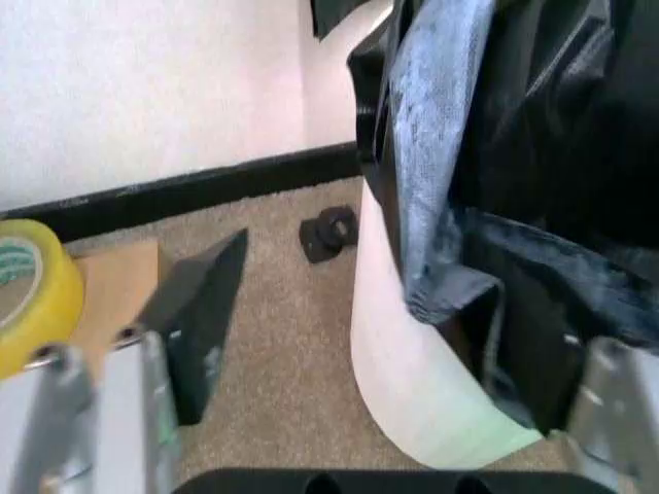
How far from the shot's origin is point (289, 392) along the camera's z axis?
15.14 inches

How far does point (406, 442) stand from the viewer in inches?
13.41

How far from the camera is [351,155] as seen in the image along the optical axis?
1.731ft

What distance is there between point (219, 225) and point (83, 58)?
21.0 centimetres

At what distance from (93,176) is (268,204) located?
225 millimetres

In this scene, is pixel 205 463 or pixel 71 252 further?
pixel 71 252

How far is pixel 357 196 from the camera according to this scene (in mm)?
534

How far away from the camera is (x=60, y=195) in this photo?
415 millimetres

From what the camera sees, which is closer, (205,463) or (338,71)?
(205,463)

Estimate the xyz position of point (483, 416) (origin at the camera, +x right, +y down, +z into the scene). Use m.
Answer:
(0.120, 0.099, 0.262)

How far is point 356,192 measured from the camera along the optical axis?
0.537m

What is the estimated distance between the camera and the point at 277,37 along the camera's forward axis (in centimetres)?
38.9

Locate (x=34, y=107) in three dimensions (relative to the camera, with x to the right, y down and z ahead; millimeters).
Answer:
(-315, -112, 351)

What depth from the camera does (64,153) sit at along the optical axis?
1.272 ft

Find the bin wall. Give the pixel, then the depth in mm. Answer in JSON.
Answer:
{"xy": [396, 361], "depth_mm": 277}

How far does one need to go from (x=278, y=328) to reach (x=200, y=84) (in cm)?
23.9

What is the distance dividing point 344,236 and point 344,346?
129 mm
